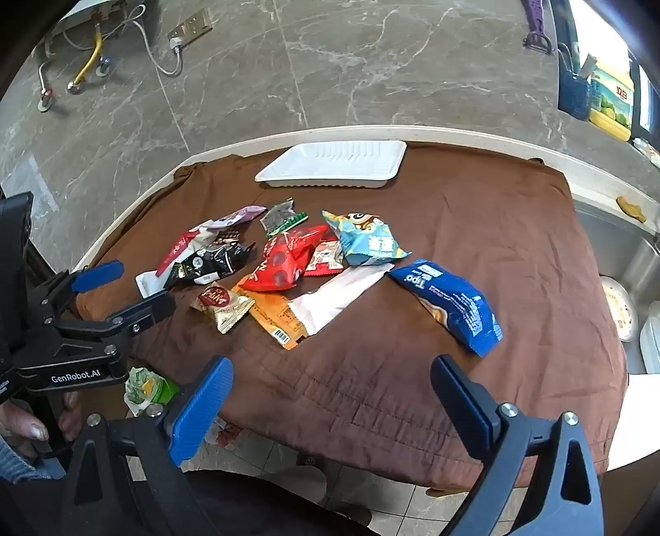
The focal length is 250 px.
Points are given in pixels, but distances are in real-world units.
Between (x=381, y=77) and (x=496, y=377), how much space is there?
1.850ft

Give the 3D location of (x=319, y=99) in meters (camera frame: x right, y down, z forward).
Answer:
(-0.027, -0.427, 0.477)

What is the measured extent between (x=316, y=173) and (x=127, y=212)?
546 mm

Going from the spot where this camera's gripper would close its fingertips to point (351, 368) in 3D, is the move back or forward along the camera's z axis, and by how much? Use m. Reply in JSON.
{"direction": "forward", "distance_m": 0.090}

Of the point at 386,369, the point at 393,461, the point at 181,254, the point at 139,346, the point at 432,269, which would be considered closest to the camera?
the point at 393,461

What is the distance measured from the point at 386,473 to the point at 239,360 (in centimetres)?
17.7

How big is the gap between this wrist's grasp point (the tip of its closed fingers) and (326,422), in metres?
0.103

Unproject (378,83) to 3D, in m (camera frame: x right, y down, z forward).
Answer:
(0.100, -0.426, 0.409)

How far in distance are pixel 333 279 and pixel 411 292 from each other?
85mm

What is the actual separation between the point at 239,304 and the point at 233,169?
494 millimetres

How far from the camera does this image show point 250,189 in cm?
49.5

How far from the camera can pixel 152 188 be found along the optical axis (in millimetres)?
590

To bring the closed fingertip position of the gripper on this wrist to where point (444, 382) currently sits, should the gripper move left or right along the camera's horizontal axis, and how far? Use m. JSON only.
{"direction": "right", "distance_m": 0.046}

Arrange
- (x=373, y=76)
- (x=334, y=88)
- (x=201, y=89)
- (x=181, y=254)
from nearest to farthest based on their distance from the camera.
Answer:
(x=181, y=254), (x=373, y=76), (x=334, y=88), (x=201, y=89)

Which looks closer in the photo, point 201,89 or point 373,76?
point 373,76

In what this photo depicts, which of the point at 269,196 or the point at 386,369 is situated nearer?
the point at 386,369

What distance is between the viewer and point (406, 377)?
205mm

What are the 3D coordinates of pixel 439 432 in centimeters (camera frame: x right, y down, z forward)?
(8.9, 12.3, 16.7)

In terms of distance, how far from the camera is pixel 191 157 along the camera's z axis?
27.50 inches

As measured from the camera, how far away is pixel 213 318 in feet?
0.892

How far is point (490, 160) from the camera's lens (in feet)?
1.358

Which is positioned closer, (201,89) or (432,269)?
(432,269)

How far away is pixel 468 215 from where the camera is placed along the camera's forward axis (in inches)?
12.72

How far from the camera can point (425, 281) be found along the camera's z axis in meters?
0.231

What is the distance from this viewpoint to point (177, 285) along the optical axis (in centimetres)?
32.5

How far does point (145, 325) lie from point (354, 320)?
0.187m

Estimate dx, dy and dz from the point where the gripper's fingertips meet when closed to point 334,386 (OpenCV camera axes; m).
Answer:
(0.002, 0.056, 0.081)
